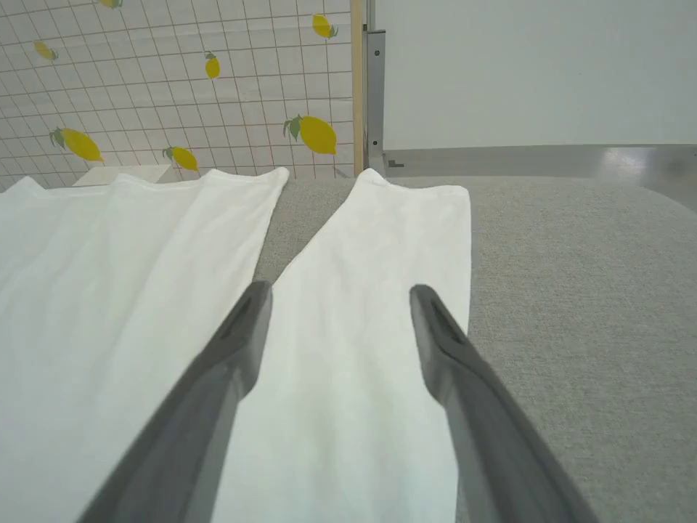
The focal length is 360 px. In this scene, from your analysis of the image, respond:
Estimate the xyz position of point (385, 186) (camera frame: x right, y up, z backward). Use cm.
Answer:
(3.3, 6.7, -32.1)

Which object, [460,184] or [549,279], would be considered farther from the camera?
[460,184]

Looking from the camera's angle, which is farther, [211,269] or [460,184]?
[460,184]

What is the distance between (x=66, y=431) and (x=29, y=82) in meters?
0.953

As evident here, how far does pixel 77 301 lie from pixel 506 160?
3.511ft

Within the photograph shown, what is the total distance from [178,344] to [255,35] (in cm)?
68.9

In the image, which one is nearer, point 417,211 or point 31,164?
point 417,211

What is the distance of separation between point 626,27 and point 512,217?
33.85 inches

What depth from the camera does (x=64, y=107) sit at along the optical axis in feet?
2.537

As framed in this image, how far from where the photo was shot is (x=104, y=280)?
230mm

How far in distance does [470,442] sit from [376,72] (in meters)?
0.927

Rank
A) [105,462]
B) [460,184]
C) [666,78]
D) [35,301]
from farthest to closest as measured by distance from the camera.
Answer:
[666,78]
[460,184]
[35,301]
[105,462]

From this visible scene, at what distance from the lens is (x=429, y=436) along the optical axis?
0.154 m

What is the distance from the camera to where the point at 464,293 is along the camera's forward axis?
0.219 m

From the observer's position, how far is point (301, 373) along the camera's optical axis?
6.96 inches

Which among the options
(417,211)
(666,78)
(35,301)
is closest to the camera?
(35,301)

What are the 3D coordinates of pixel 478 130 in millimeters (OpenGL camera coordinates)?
(347, 349, -971)

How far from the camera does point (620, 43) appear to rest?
81.8cm

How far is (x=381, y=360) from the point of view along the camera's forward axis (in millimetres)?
182

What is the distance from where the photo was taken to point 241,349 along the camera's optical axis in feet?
0.260

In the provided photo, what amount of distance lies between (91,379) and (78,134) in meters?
0.908

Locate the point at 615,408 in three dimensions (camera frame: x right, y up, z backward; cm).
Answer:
(12.0, -6.6, -16.4)

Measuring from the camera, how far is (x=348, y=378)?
174 mm
